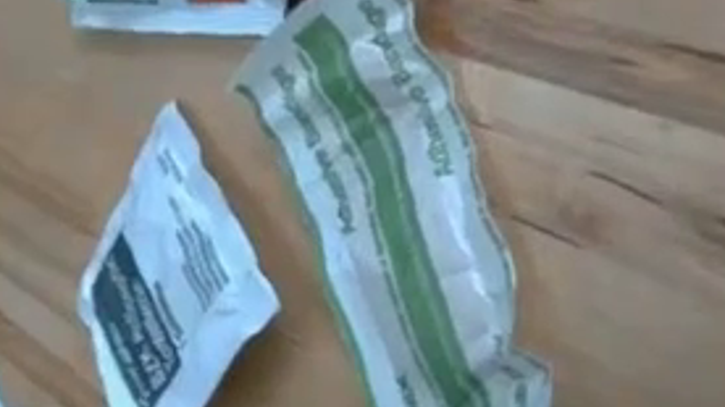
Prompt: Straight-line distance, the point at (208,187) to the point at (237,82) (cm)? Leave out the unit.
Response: 1.9

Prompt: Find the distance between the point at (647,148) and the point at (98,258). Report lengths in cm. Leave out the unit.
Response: 12.1

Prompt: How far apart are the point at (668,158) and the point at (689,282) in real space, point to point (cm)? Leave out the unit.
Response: 1.5

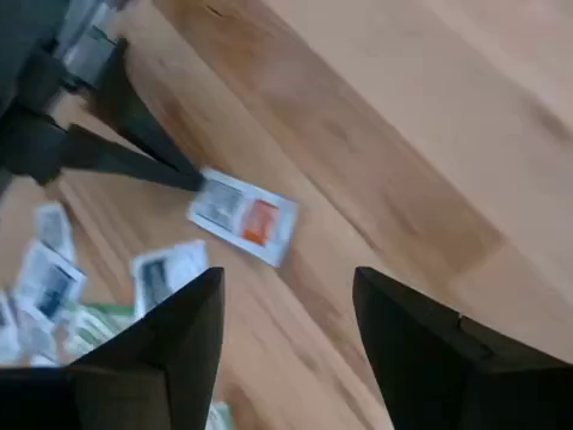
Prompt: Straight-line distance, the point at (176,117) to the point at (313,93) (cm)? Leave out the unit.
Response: 8.1

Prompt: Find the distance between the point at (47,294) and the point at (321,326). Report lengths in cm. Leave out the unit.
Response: 19.2

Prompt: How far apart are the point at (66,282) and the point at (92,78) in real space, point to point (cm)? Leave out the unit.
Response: 14.7

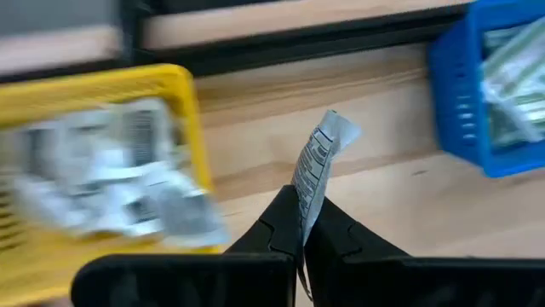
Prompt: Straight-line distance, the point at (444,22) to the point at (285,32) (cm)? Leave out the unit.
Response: 11.8

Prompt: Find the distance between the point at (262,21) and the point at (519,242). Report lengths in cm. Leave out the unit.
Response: 29.9

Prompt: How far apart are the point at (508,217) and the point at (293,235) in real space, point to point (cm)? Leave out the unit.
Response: 28.0

